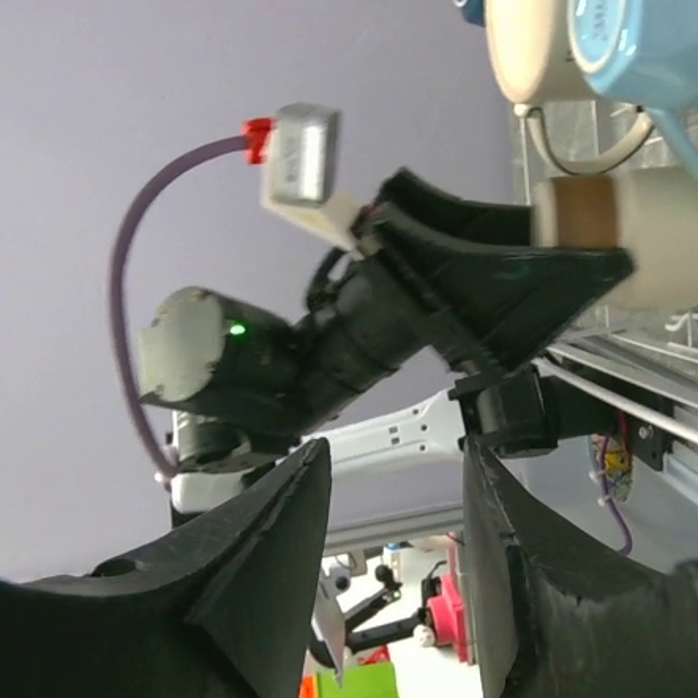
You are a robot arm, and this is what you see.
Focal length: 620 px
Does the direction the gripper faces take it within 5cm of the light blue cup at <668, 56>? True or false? false
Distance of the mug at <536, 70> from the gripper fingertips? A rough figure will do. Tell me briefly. From the end effector fingertips to the mug at <536, 70> it is 22cm.
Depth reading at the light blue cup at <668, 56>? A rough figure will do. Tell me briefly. Along the camera's viewing axis, the light blue cup at <668, 56> is 21cm out.
